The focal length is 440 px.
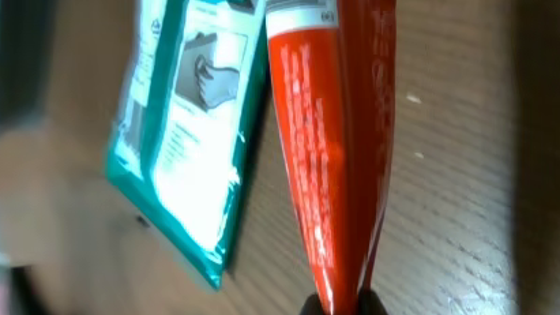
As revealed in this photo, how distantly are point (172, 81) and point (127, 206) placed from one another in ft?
0.401

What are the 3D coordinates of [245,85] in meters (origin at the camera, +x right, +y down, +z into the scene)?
(-0.013, -0.030, 0.189)

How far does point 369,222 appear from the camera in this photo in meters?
0.079

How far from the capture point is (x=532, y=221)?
0.353 ft

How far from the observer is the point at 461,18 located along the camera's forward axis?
123 millimetres

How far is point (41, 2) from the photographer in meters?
0.442

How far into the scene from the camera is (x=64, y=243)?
436 mm

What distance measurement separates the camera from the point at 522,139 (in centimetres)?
11.0

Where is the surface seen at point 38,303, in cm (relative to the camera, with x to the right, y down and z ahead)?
(-26.2, 16.1, 51.3)

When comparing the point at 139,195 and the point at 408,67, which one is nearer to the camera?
the point at 408,67

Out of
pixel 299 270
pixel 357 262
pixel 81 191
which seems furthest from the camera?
pixel 81 191

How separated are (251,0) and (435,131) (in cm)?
9.7

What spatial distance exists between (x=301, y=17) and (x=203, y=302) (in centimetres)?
19.4

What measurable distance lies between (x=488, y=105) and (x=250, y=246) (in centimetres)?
12.6

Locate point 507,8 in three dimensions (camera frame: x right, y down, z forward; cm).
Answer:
(6.1, -4.0, 11.3)

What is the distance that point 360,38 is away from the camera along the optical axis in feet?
0.261

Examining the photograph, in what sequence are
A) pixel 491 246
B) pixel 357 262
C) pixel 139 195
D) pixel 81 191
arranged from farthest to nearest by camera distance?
pixel 81 191, pixel 139 195, pixel 491 246, pixel 357 262

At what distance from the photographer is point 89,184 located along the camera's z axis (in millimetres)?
379

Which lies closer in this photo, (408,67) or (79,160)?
(408,67)

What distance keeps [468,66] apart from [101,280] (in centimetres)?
33.1

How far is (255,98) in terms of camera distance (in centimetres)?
19.1

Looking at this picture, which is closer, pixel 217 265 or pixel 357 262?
pixel 357 262

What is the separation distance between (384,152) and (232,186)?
0.127 m
